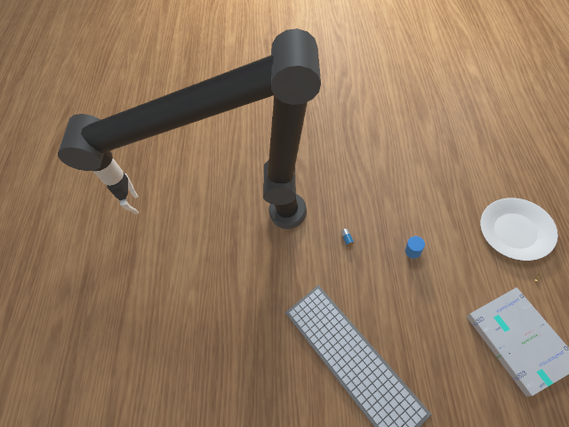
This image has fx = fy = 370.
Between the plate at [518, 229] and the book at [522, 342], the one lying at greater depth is the plate.
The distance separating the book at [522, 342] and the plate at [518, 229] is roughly 0.342 m.
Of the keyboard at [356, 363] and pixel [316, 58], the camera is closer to pixel [316, 58].
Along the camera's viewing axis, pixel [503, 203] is 1.136 m out.
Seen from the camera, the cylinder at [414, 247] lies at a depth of 1.069 m.
